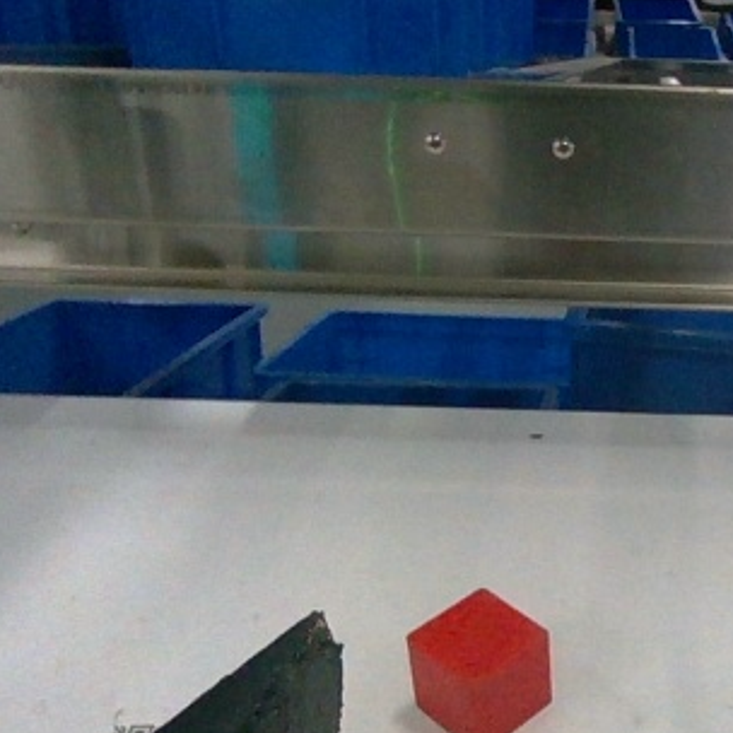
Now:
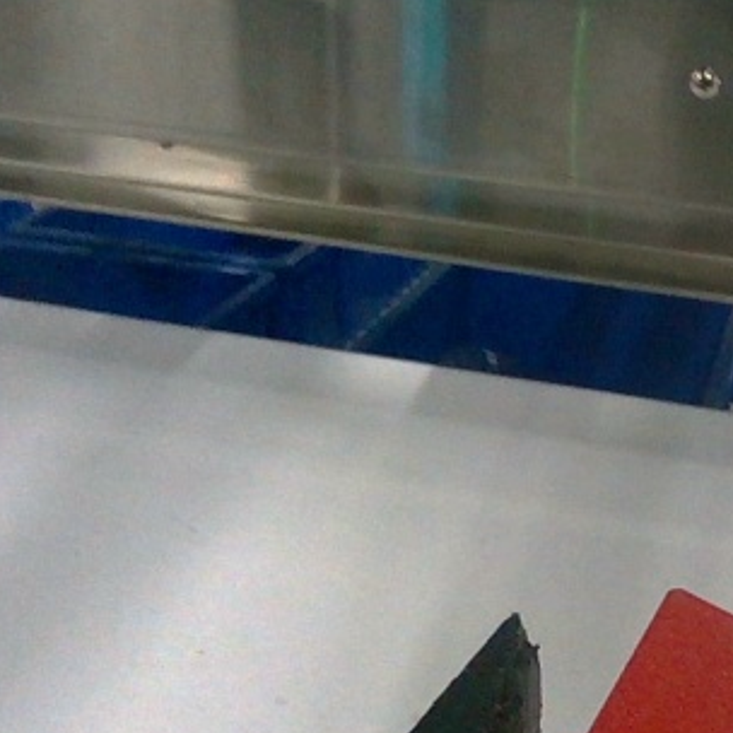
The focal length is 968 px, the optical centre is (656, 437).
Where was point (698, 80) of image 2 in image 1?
[430, 142]
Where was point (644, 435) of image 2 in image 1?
[433, 428]
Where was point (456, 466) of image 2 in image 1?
[280, 462]
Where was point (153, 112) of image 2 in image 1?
[14, 200]
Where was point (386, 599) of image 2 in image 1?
[226, 548]
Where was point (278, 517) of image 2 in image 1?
[131, 508]
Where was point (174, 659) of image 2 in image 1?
[50, 604]
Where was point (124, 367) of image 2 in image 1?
out of view
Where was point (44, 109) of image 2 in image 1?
out of view
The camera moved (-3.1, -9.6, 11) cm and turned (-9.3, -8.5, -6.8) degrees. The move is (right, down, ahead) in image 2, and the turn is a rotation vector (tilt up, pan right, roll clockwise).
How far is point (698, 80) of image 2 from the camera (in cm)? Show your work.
Same point in image 1: (430, 142)
Lens distortion: small
With the camera's turn undone = (430, 142) rotated by (9.3, 8.5, 6.8) degrees = (615, -50)
Parallax in y = -50 - 80 = -130 px
Pixels from centre = -50 - 437 = -487 px
Depth = (focal length · move down - pixels from centre · move ahead) / parallax = (968 · (-9.6) - (-487) · 11) / (-130) = (-9292.8 - (-5357)) / (-130) = -3935.8 / (-130) = 30.3 cm
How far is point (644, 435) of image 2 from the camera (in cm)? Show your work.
Same point in image 1: (433, 428)
Lens distortion: small
With the camera's turn undone = (433, 428) rotated by (9.3, 8.5, 6.8) degrees = (590, 253)
Parallax in y = 253 - 435 = -182 px
Pixels from centre = 253 - 437 = -184 px
Depth = (focal length · move down - pixels from centre · move ahead) / parallax = (968 · (-9.6) - (-184) · 11) / (-182) = (-9292.8 - (-2024)) / (-182) = -7268.8 / (-182) = 39.9 cm
